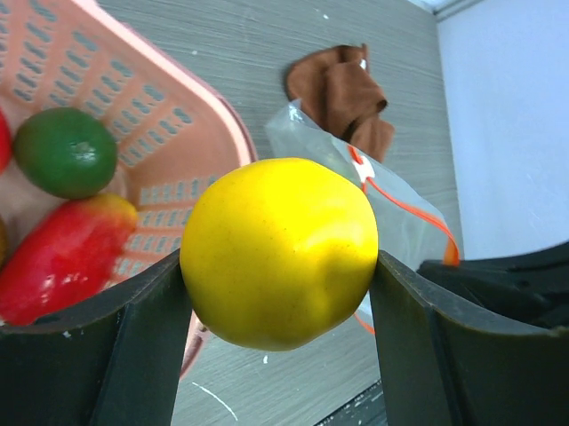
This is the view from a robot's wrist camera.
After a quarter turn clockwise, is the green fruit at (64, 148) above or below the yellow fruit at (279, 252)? above
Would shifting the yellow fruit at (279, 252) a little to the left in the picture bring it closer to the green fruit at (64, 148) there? yes
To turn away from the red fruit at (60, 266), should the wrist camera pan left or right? right
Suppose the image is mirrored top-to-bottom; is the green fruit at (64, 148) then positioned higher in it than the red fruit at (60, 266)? no
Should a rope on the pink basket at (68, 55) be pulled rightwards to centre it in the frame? yes
